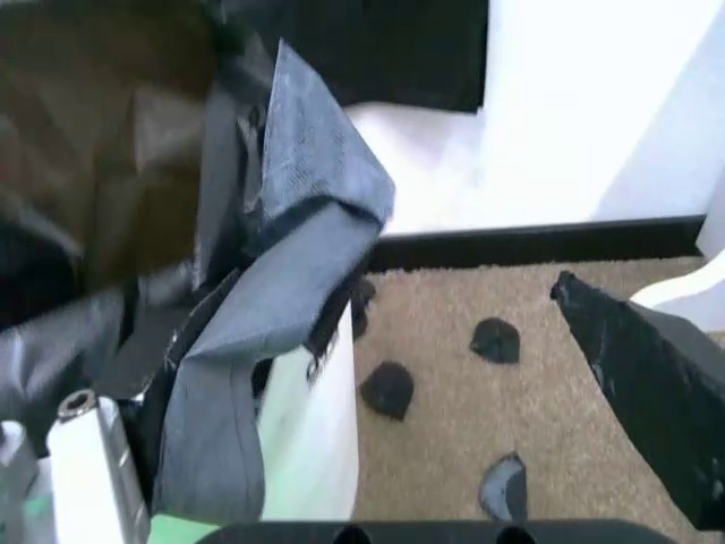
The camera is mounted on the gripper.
depth reading for pixel (642, 240) (centimeters): 54.6
farther object (pixel (571, 59) | pixel (410, 261)): pixel (410, 261)
pixel (519, 356) distance to camera (centimeters): 48.1
range pixel (527, 296) to pixel (578, 202) (centimeters): 12.6
